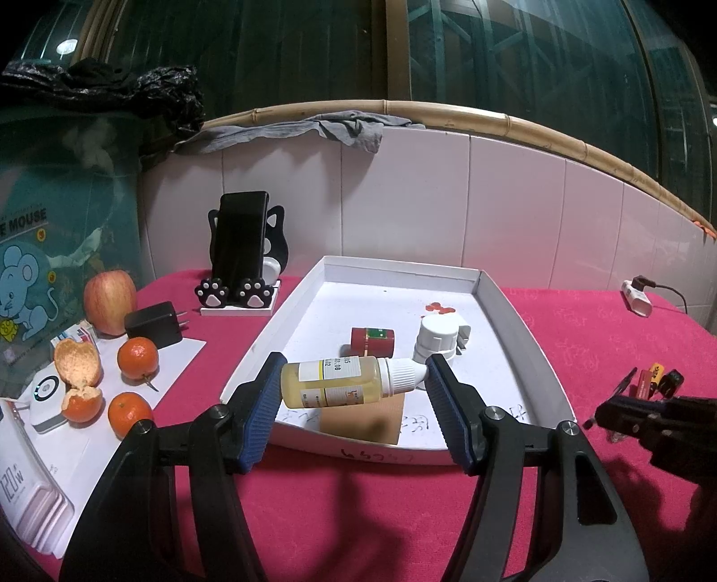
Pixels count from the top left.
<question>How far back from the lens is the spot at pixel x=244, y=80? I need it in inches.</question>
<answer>roughly 19.0 in</answer>
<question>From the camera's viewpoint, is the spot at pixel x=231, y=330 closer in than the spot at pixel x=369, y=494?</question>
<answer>nope</answer>
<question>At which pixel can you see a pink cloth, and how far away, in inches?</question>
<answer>x=359, y=506, 5.1 in</answer>
